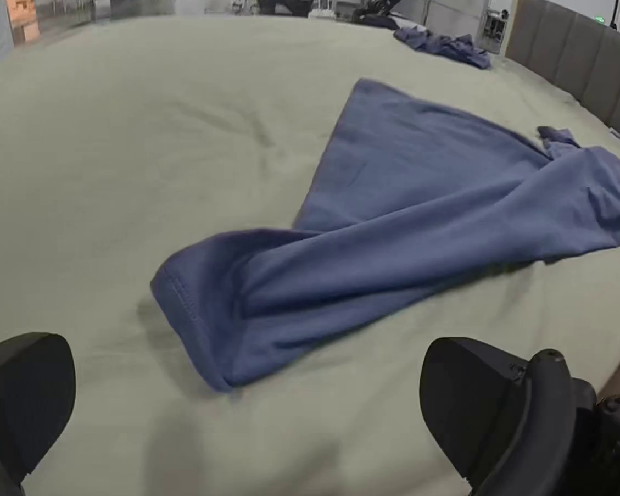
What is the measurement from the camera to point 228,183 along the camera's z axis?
0.234 m

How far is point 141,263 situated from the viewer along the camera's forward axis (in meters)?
0.172

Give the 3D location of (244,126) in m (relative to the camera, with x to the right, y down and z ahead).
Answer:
(-0.065, -0.123, 0.296)

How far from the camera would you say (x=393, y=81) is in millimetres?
480

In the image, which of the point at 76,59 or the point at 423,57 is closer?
the point at 76,59

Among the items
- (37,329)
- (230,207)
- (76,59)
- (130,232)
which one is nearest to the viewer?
(37,329)

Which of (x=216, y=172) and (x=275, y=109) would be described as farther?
(x=275, y=109)

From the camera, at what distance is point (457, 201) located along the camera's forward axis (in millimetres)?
226

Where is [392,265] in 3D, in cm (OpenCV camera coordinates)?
(5.0, 1.2, 18.8)

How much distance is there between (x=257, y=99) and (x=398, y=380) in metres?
0.333

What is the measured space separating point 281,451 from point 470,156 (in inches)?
13.52

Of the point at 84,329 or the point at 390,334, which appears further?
the point at 390,334

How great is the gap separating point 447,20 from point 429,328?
3.753 meters

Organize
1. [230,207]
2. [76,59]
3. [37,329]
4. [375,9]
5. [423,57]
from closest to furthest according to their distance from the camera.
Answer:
[37,329] → [230,207] → [76,59] → [423,57] → [375,9]

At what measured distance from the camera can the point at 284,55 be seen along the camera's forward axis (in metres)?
0.496

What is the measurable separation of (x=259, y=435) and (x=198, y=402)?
0.032 m

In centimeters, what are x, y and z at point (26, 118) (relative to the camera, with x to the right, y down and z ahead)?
(-35.2, -14.9, 25.3)

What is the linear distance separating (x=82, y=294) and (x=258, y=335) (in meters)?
0.105

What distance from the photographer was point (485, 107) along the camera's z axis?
0.490m

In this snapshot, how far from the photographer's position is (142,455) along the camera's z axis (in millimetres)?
109

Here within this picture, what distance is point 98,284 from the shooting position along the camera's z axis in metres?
0.155

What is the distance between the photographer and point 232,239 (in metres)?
0.167

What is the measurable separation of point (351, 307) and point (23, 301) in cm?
19.5
